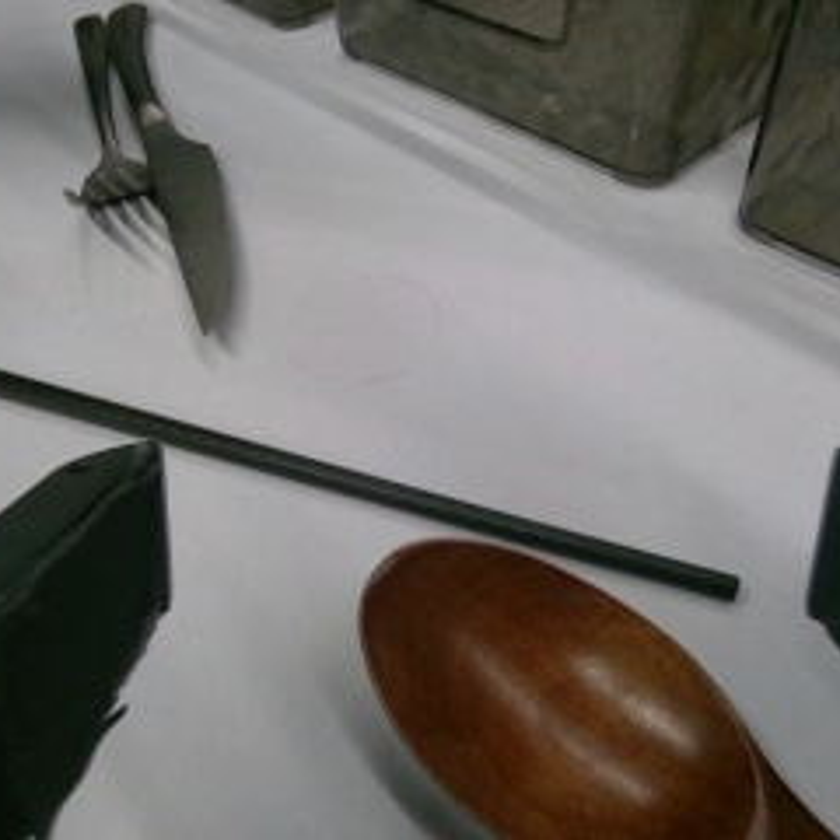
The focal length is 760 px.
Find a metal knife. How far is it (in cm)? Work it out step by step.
Location: (183, 162)
Endpoints: (152, 174), (212, 154)
Apparent size = √((212 - 152)² + (174 - 154)²) = 63 px
Physical size ≈ 2.0 cm
Depth = focal length · physical size / apparent size = 760 · 2.0 / 63 = 24.1 cm
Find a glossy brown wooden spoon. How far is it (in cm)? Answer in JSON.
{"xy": [568, 726], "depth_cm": 11.0}
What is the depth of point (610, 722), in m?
0.110
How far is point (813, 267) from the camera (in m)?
0.189
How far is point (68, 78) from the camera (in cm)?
30.3
